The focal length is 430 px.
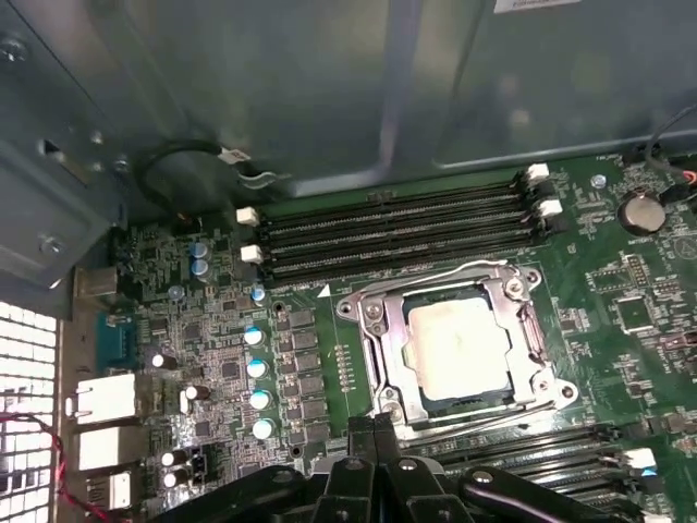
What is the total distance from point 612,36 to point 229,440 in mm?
224

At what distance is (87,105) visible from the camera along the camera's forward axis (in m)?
0.146

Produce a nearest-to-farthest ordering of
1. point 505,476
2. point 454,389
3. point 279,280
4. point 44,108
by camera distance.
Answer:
point 505,476
point 44,108
point 454,389
point 279,280

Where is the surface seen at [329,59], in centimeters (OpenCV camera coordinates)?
(-0.6, -7.1, 14.8)

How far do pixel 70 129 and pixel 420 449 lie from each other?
18.7 centimetres

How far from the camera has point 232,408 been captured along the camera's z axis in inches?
7.76

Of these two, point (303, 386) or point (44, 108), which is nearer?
point (44, 108)

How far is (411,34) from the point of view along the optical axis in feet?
0.466

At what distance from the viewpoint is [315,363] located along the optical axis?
0.197 m

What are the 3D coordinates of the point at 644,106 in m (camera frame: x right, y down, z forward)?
(0.143, -0.076, 0.204)

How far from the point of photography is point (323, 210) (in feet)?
0.738

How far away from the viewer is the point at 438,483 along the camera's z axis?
0.104 metres

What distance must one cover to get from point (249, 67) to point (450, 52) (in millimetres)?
70

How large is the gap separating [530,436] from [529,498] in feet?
0.352

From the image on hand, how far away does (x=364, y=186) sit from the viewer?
232 mm

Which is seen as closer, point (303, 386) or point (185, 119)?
point (185, 119)

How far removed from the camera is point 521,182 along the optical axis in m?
0.220
